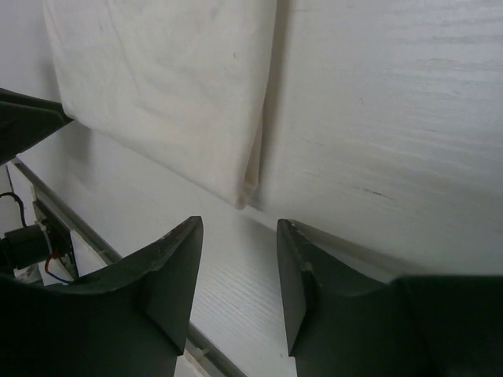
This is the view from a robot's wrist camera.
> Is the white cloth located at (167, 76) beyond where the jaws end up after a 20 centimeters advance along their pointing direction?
nope
